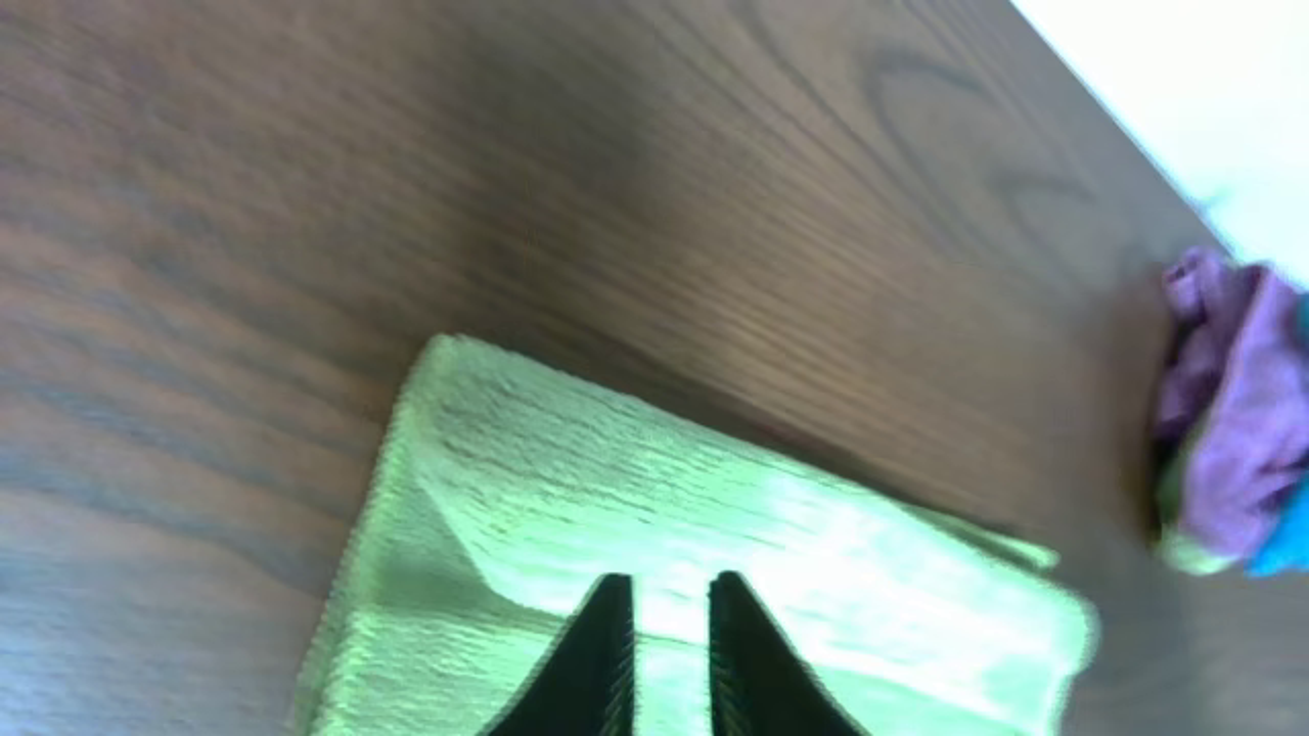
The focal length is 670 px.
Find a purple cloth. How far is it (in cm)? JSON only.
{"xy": [1234, 381], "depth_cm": 38.8}
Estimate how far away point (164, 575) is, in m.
0.144
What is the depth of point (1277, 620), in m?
0.526
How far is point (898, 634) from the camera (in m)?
0.252
